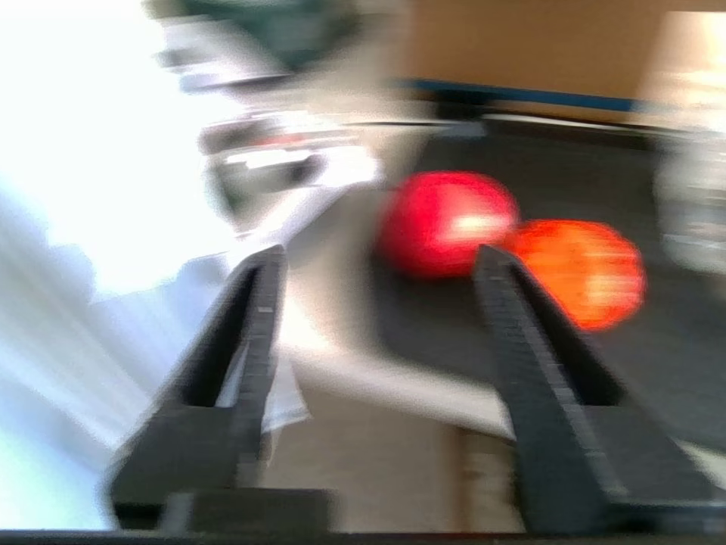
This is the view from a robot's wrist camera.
Prompt: Could you check which is nearer to the camera, the orange-red ball at pixel column 580, row 273 or point column 266, row 85?
Response: The orange-red ball at pixel column 580, row 273.

Prompt: Quick one: depth of point column 293, row 238?
Response: 47 cm.

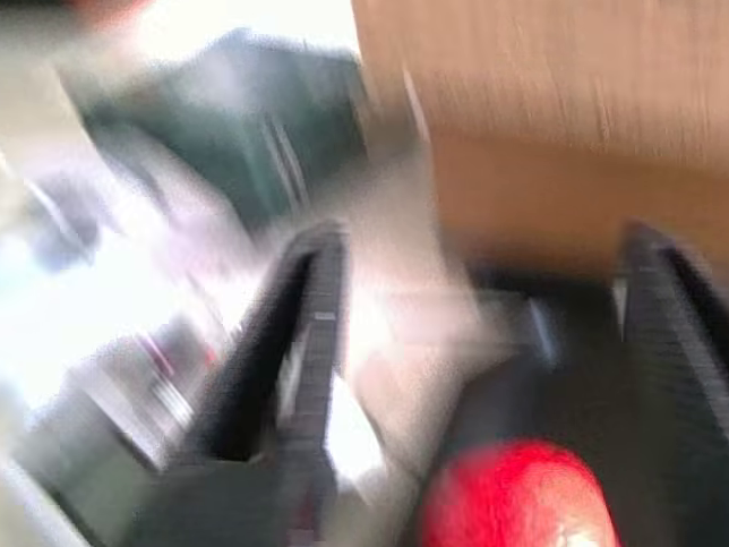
Prompt: Could you check which is nearer to the camera, point column 234, row 148 or point column 162, row 308?
Response: Point column 162, row 308.

Prompt: Quick one: depth of point column 383, row 312?
Response: 52 cm.

